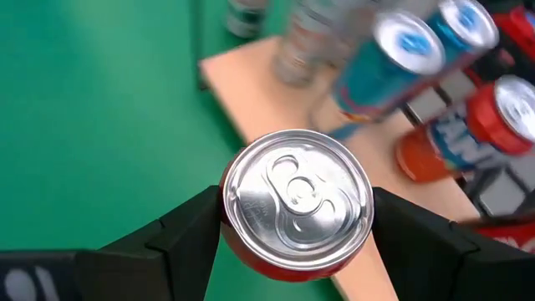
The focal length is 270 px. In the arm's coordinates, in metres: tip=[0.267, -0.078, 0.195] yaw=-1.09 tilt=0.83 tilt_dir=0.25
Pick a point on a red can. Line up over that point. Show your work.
Red can: at (298, 201)
Going straight down, the gripper lands at: (297, 198)
Offset right in the image ≈ -0.005 m
Offset up in the image ≈ -0.005 m
Image right, in the arm's axes = (cos(yaw), sin(yaw)) = (cos(-1.09), sin(-1.09)) = (0.462, -0.887)
Image up, in the arm's axes = (-sin(yaw), cos(yaw)) = (0.887, 0.462)
Move = offset right * image right + offset up * image up = -0.005 * (0.462, -0.887) + (-0.005) * (0.887, 0.462) = (-0.007, 0.002) m
Goal = tip + move = (0.267, -0.078) + (-0.007, 0.002) = (0.260, -0.076) m
Length of the move = sqrt((-0.007)^2 + 0.002^2) = 0.007 m
Lined up already (within 0.02 m)? 0.007 < 0.02, so yes
